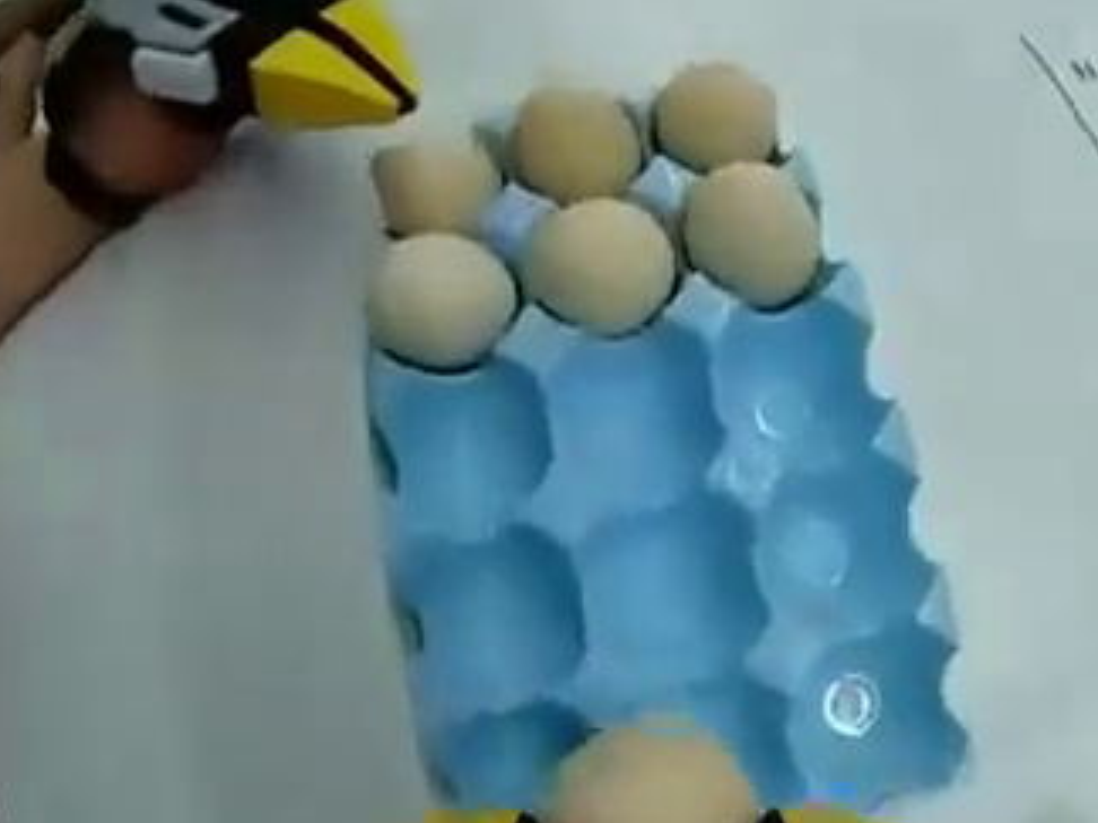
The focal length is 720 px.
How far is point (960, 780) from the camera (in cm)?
17.4
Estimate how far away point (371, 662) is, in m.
0.211
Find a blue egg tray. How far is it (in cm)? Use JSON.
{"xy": [659, 516], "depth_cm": 19.4}
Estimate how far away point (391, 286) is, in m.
0.189
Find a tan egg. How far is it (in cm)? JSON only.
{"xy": [652, 821], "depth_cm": 9.8}
